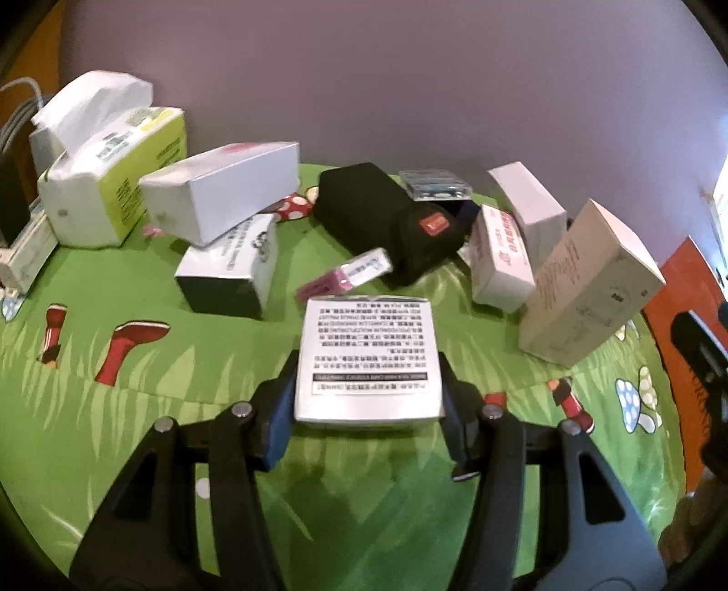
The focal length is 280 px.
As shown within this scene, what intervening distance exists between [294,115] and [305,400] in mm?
241

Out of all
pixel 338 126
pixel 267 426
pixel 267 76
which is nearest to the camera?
pixel 267 426

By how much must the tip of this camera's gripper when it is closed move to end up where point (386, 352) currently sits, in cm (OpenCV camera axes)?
(0.8, -1.1, -2.4)

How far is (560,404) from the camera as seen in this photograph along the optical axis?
152 mm

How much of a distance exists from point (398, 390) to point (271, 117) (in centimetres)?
25.1

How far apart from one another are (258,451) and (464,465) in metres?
0.06

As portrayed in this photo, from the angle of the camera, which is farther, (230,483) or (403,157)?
(403,157)

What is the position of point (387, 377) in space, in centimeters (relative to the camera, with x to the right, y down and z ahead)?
(0.8, 3.2, 10.1)

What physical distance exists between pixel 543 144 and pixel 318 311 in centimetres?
31.4

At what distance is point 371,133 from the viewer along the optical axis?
240mm

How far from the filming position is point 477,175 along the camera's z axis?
0.910ft

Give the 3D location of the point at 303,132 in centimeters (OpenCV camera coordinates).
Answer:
(-5.9, -15.0, 23.2)

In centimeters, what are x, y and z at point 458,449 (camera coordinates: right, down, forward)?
(2.8, 4.8, 7.2)

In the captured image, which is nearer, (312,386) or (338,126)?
(312,386)

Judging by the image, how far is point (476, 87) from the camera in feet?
0.67

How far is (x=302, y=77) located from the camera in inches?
7.51

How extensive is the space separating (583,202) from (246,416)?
450mm

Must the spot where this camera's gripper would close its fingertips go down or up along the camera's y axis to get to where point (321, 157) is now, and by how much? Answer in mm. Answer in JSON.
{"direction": "up", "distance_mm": 167}

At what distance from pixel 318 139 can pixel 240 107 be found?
8.4 centimetres

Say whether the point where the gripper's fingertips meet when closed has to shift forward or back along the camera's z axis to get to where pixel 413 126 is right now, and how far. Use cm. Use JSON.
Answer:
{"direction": "forward", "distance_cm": 10.5}

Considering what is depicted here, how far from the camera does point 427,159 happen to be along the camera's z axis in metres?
0.26

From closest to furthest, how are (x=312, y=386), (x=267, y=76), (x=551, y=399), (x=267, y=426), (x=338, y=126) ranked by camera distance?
1. (x=267, y=426)
2. (x=312, y=386)
3. (x=551, y=399)
4. (x=267, y=76)
5. (x=338, y=126)

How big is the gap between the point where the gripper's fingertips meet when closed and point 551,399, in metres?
0.14

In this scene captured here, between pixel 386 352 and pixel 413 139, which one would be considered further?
pixel 413 139

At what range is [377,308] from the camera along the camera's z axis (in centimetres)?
11.7

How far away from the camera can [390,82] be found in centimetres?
20.1

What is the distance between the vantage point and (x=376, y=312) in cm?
11.6
